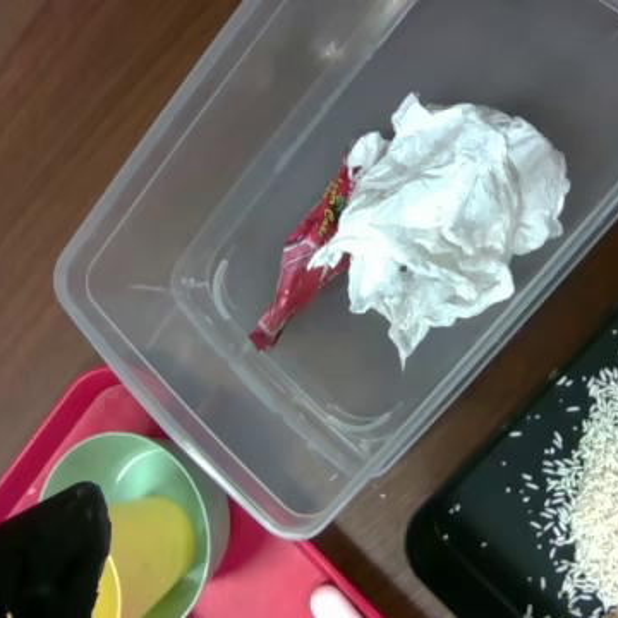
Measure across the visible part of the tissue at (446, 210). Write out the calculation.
Physical span ≈ 12.7 cm
Endpoints: (369, 309), (519, 119)
Span in the image = √((519 - 369)² + (309 - 119)²) = 242 px
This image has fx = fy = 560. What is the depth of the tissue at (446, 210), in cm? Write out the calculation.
Depth = focal length · physical span / span in the image = 560 · 12.7 / 242 = 29.4 cm
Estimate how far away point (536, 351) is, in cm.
31.4
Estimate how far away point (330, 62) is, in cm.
34.2
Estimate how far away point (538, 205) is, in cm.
28.6
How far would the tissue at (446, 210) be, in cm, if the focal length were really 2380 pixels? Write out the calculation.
Depth = focal length · physical span / span in the image = 2380 · 12.7 / 242 = 124.9 cm
